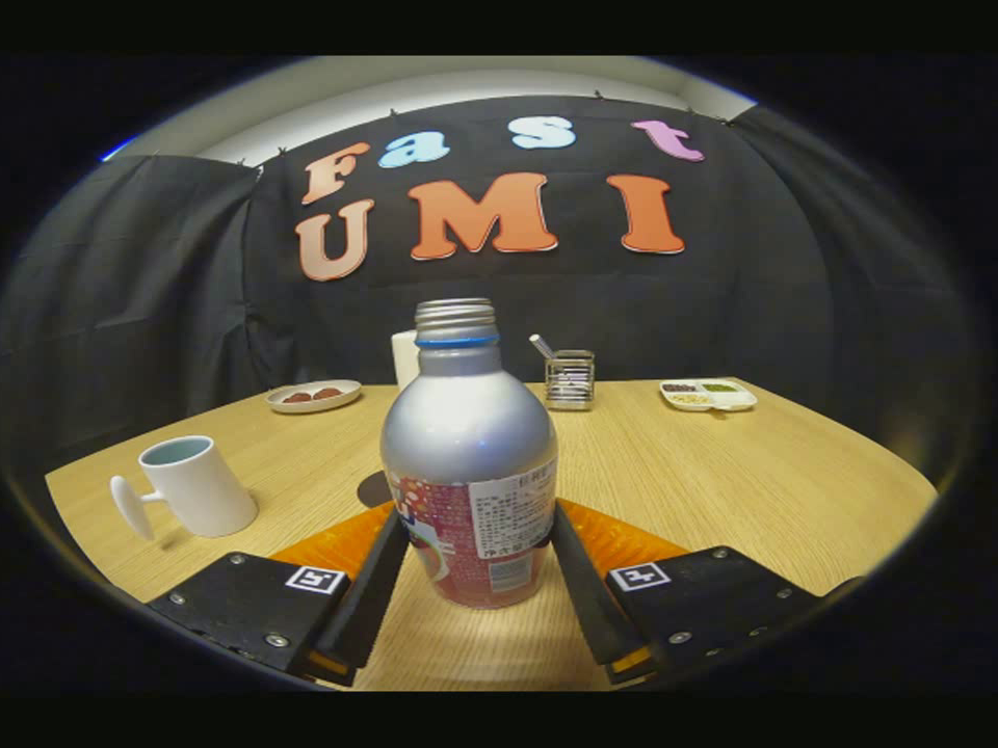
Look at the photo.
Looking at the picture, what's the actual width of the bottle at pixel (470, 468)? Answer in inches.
2.1 inches

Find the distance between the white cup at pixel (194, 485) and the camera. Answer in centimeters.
15.4 centimeters

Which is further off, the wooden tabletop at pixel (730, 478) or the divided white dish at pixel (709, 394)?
the divided white dish

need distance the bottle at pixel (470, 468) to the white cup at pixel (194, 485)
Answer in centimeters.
18.8 centimeters

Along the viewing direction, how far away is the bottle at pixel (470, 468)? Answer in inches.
3.8 inches

